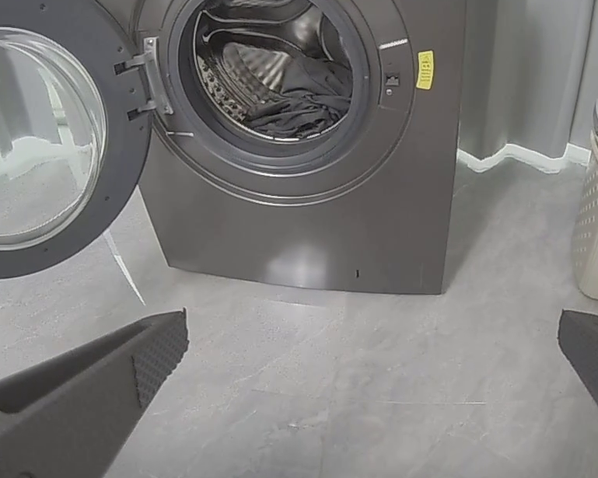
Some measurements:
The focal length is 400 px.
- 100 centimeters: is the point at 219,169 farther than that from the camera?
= nope
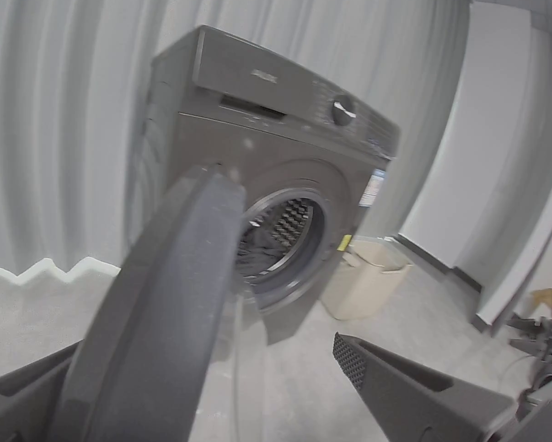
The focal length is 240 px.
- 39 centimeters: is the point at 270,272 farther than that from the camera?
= yep
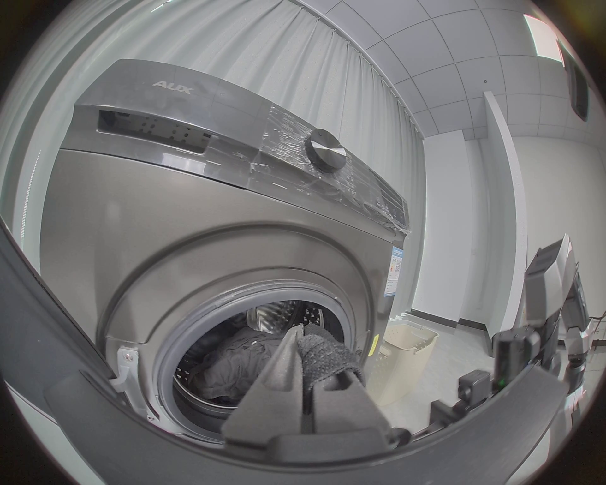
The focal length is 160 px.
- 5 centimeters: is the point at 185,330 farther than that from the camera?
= yep
